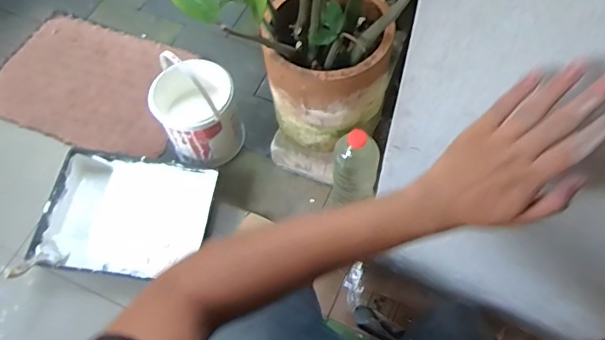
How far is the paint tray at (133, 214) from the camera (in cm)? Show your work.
Opposite edges: (44, 204), (207, 226)
Real size ~ 37.5 cm
Size in the image = sqrt((207 - 44)**2 + (226 - 204)**2) = 164 px
Focal length ~ 460 px
Distance from the camera = focal length * real size / size in the image = 460 * 37.5 / 164 = 105.2 cm
